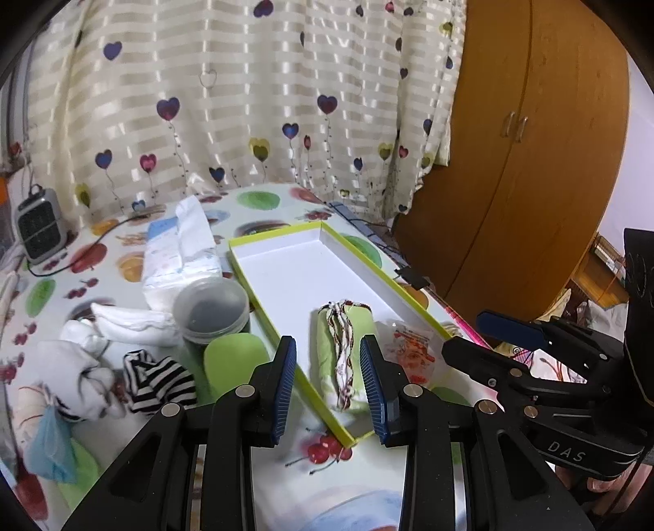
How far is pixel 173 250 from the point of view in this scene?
0.225 meters

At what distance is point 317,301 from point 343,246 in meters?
0.100

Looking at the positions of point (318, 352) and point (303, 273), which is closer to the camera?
point (318, 352)

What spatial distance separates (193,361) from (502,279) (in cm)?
97.1

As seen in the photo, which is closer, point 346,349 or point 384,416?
point 384,416

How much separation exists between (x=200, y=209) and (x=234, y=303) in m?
0.143

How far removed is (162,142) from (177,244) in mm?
454

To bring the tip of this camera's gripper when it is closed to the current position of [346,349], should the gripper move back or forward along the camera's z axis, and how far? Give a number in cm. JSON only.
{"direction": "forward", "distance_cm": 7.3}

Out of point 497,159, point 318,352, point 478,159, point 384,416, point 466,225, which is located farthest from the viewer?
point 466,225

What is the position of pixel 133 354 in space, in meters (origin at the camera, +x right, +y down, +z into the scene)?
(-0.181, 0.072, 0.178)

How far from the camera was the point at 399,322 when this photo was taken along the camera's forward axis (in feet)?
0.949

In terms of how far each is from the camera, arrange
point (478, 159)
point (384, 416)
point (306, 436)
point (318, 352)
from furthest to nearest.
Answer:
point (478, 159), point (318, 352), point (306, 436), point (384, 416)

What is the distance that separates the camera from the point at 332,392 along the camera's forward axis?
180mm

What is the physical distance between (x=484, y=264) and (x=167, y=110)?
3.731ft

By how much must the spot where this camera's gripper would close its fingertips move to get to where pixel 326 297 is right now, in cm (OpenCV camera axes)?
(0.0, -1.0, 17.3)

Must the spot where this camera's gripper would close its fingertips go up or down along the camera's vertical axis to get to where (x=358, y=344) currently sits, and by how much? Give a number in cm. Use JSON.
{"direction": "down", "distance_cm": 2.3}

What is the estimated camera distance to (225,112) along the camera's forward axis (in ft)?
1.624

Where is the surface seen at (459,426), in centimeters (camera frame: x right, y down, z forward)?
(4.2, 4.7, 6.1)

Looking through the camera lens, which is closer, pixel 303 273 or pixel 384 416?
pixel 384 416

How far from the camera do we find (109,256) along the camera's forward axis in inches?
11.88

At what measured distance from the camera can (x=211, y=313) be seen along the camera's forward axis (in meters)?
0.191

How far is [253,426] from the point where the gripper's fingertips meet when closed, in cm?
6.9

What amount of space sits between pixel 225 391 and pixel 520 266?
37.15 inches

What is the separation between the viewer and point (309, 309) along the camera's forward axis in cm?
28.5

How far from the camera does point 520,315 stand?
734 mm

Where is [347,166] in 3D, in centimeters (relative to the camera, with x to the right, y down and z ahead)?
(7.3, -38.1, 80.6)

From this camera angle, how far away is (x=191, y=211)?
0.268m
